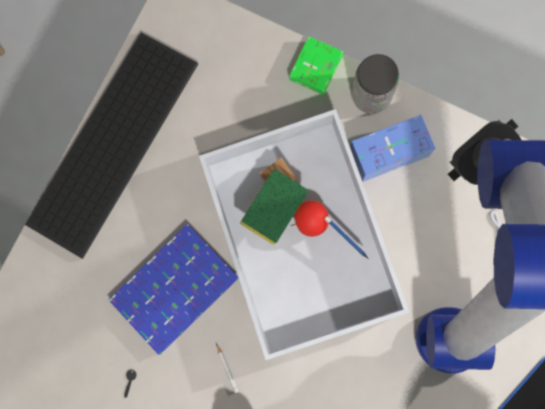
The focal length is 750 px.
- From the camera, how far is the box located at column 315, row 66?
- 4.6 ft or so.
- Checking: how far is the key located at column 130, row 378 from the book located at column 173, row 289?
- Roughly 0.6 ft in a straight line.
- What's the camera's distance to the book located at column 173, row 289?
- Estimated at 4.5 ft.
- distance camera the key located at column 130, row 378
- Maybe 4.5 ft.
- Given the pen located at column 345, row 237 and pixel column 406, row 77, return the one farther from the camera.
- Pixel column 406, row 77.
